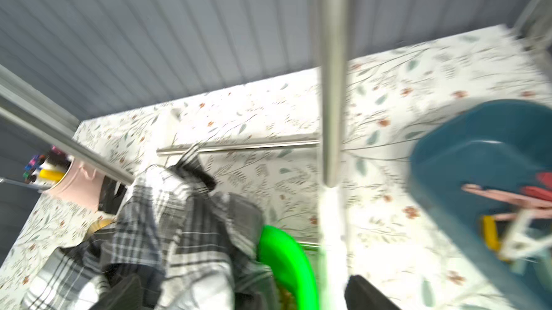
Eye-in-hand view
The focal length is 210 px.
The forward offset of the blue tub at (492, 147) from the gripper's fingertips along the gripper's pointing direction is 20.8 centimetres.
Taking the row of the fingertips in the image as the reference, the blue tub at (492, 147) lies above it.
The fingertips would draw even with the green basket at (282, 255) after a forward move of 10.9 centimetres.
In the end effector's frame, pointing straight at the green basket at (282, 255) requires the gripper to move down.
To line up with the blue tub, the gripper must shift right.
